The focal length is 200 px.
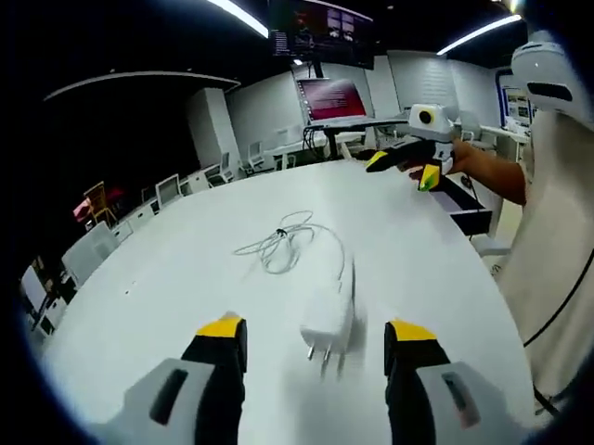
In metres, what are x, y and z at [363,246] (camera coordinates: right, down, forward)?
(0.068, 0.022, 0.252)

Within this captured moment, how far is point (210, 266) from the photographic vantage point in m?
0.289

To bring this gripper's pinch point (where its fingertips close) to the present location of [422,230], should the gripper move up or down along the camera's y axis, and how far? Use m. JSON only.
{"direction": "up", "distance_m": 0.049}

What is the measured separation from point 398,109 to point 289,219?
186.31 inches

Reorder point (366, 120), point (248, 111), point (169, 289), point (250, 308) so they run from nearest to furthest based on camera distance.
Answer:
point (250, 308) < point (169, 289) < point (366, 120) < point (248, 111)

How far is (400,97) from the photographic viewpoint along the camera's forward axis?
3.408m

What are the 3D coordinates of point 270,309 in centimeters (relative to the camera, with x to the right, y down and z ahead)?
(-4.4, 8.5, 19.4)

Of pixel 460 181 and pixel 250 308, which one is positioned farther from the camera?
pixel 460 181

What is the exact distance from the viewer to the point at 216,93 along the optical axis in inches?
121.35

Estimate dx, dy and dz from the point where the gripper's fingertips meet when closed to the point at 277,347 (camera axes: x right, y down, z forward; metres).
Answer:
(-0.029, 0.056, 0.028)

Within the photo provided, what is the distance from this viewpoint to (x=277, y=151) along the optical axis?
2.065 meters

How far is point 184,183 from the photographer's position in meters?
2.324

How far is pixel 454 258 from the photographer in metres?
0.186

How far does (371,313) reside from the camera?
0.163 m

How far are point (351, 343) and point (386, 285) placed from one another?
74 mm

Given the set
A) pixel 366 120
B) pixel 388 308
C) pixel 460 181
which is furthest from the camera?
pixel 366 120

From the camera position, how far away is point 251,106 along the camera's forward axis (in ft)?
12.890

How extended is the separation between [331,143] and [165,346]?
0.976m

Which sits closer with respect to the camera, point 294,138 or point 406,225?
point 406,225

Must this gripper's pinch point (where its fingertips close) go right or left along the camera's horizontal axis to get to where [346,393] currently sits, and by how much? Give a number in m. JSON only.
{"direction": "right", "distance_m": 0.028}

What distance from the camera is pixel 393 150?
0.944ft

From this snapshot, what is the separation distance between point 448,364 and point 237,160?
447.6 centimetres

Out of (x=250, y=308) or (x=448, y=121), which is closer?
(x=250, y=308)

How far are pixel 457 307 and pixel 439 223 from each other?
0.149 metres

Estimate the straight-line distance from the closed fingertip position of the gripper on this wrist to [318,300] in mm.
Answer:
27

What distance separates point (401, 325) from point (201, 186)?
310.8 cm

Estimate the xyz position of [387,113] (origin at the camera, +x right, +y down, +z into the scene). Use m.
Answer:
(1.751, -2.679, 3.721)
